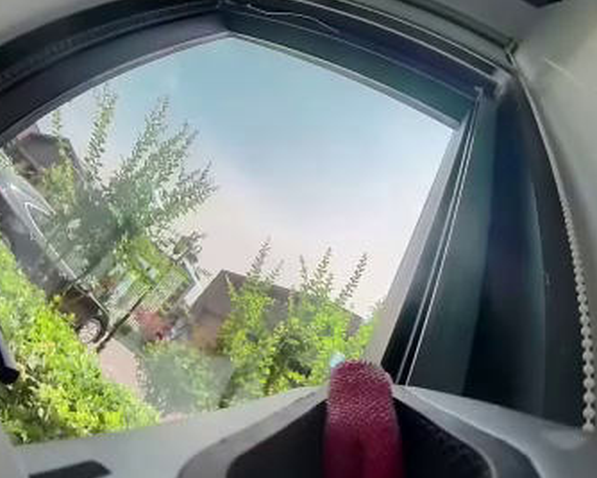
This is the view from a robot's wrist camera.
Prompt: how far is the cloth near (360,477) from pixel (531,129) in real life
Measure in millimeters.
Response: About 364 millimeters apart.

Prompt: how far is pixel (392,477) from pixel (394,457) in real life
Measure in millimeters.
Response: About 7 millimeters apart.

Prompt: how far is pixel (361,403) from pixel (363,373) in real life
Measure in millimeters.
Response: About 12 millimeters apart.

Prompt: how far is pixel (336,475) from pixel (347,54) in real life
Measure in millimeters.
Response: About 644 millimeters apart.

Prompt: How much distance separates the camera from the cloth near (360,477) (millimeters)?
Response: Around 66 millimeters.

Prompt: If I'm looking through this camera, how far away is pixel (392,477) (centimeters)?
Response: 6.4 centimeters.

